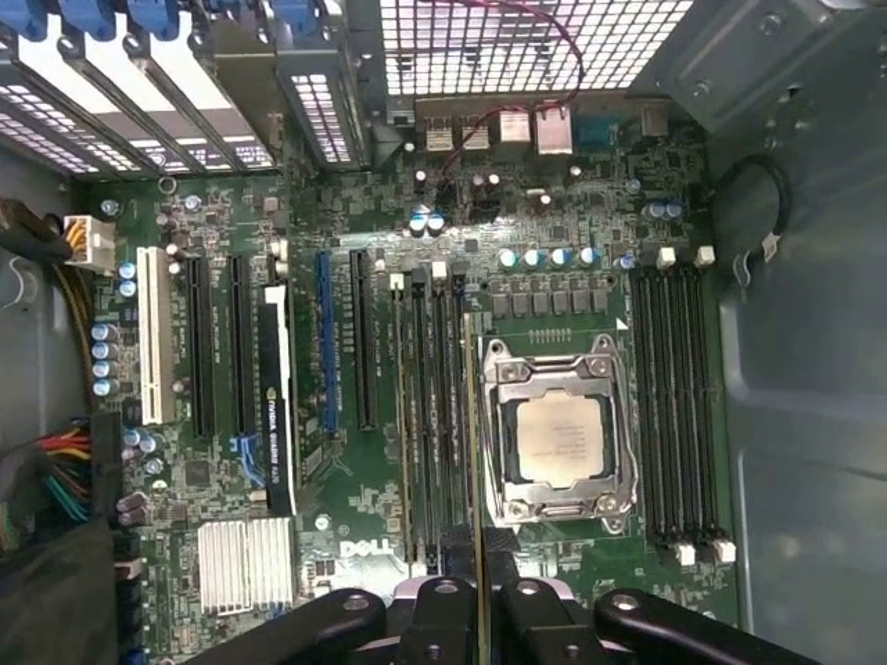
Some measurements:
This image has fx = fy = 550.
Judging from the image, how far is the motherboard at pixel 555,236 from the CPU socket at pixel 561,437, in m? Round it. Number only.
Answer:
0.10
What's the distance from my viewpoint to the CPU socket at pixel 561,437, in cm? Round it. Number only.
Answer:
28
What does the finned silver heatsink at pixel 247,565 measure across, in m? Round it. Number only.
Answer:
0.04
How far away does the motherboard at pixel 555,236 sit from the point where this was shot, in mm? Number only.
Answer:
287
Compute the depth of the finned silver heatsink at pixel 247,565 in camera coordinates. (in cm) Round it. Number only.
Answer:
27
